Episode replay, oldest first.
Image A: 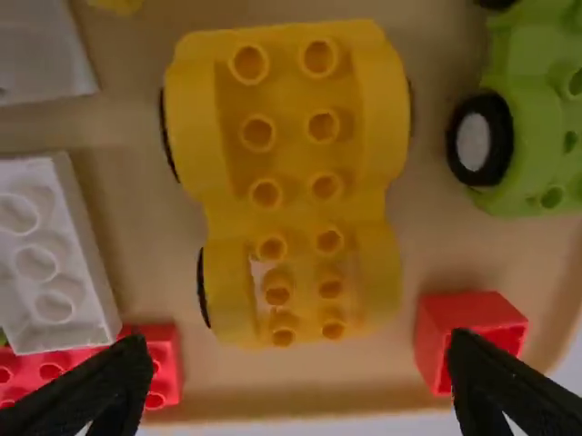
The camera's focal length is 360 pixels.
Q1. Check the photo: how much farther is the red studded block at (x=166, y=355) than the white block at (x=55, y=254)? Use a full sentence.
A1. The camera's distance to the red studded block at (x=166, y=355) is greater than its distance to the white block at (x=55, y=254) by 2.5cm.

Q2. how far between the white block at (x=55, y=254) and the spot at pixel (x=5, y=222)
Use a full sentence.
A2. The straight-line distance between the white block at (x=55, y=254) and the spot at pixel (x=5, y=222) is 1.5cm.

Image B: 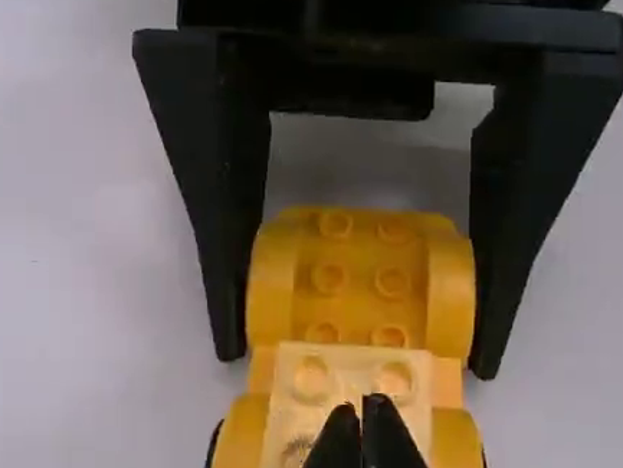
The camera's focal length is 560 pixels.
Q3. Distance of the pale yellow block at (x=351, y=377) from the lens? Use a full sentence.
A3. The camera sees the pale yellow block at (x=351, y=377) at a depth of 11.7cm.

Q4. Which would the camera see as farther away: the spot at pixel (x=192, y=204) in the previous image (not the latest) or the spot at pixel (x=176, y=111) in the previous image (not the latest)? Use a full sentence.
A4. Between the spot at pixel (x=176, y=111) in the previous image (not the latest) and the spot at pixel (x=192, y=204) in the previous image (not the latest), the one that lies farther from the camera is the spot at pixel (x=192, y=204) in the previous image (not the latest).

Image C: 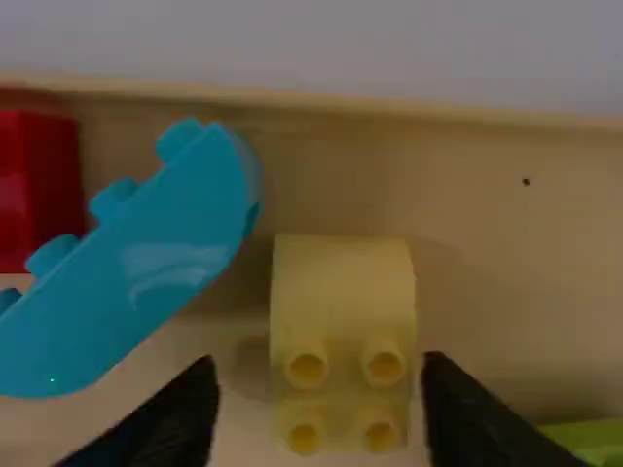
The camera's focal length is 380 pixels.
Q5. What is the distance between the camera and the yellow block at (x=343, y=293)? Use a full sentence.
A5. The yellow block at (x=343, y=293) lies at roughly 8.1cm from the camera.

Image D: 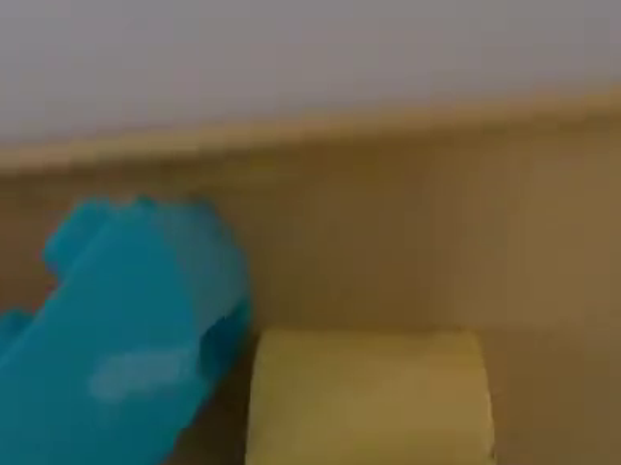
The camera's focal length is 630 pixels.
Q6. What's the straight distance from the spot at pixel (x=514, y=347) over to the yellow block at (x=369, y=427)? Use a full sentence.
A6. The distance separating the spot at pixel (x=514, y=347) and the yellow block at (x=369, y=427) is roughly 3.3cm.

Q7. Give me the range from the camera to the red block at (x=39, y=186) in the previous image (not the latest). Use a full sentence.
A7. The red block at (x=39, y=186) in the previous image (not the latest) sits 7.6cm from the camera.

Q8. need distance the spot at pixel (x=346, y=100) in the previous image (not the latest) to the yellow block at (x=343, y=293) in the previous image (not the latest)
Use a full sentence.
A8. The distance from the spot at pixel (x=346, y=100) in the previous image (not the latest) to the yellow block at (x=343, y=293) in the previous image (not the latest) is 4.7cm.

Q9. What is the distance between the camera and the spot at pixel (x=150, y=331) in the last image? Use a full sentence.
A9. The estimated depth of the spot at pixel (x=150, y=331) in the last image from the camera is 6.6cm.

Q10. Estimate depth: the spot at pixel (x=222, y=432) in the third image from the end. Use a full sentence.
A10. The spot at pixel (x=222, y=432) in the third image from the end has a depth from the camera of 12.2cm.

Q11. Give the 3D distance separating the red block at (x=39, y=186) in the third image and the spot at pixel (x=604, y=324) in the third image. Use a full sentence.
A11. The distance of the red block at (x=39, y=186) in the third image from the spot at pixel (x=604, y=324) in the third image is about 14.8cm.

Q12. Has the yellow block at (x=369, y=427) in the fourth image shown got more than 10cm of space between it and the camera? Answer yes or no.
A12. no

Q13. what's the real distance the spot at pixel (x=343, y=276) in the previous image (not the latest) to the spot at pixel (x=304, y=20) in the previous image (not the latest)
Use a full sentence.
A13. Measured point to point, the spot at pixel (x=343, y=276) in the previous image (not the latest) and the spot at pixel (x=304, y=20) in the previous image (not the latest) are 6.1cm apart.

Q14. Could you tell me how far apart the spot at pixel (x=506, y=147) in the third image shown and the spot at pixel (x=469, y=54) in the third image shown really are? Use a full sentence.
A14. A straight line from the spot at pixel (x=506, y=147) in the third image shown to the spot at pixel (x=469, y=54) in the third image shown would be 2.5cm long.

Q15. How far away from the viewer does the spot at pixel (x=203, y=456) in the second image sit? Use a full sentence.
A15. The distance from the camera to the spot at pixel (x=203, y=456) in the second image is 14.6cm.

